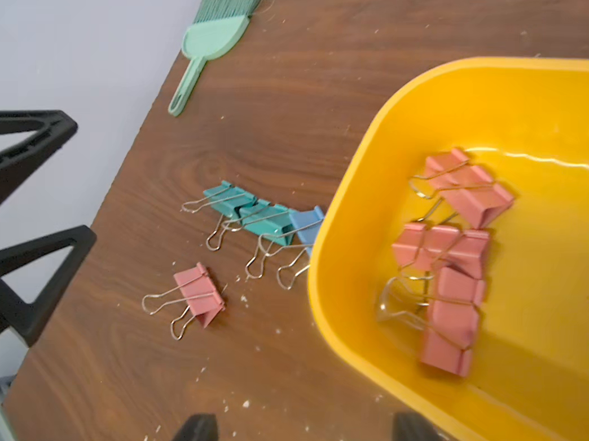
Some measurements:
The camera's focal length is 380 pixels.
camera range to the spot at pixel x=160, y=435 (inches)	12.2
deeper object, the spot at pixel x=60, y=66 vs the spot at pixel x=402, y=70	spot at pixel x=60, y=66
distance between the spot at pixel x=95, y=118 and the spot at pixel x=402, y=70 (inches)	16.5
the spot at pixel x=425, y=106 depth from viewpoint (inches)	9.3
